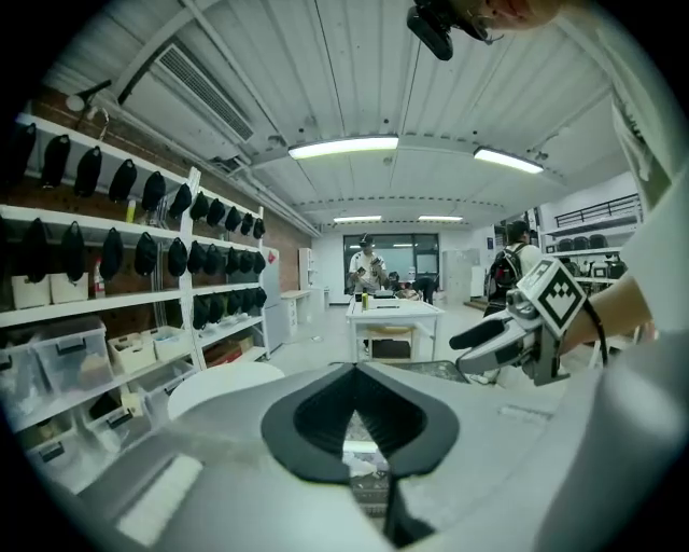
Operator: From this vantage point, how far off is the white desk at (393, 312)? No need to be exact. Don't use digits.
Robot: one hundred twenty-nine centimetres
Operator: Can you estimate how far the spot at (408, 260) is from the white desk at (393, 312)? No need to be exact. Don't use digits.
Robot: four hundred seven centimetres
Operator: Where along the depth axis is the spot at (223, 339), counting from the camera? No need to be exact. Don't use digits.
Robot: one hundred seventy centimetres
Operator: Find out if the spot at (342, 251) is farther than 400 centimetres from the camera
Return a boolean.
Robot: true
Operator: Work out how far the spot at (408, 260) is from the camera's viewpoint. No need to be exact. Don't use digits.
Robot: four hundred ninety-five centimetres
